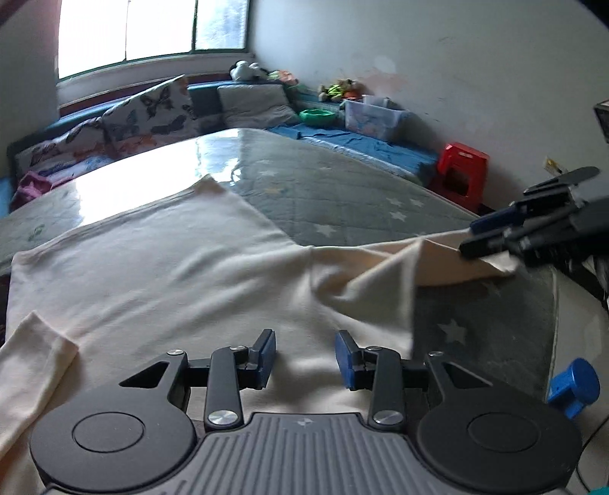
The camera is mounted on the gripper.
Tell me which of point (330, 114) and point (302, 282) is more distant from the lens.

point (330, 114)

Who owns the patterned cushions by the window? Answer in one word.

Unknown

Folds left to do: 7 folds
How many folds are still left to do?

7 folds

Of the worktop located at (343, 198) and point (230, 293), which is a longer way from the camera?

the worktop located at (343, 198)

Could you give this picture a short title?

Robot gripper handling pale cloth

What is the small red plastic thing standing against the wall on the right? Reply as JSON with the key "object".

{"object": "stool"}

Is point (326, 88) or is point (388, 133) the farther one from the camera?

point (326, 88)

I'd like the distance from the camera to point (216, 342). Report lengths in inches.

6.7 in

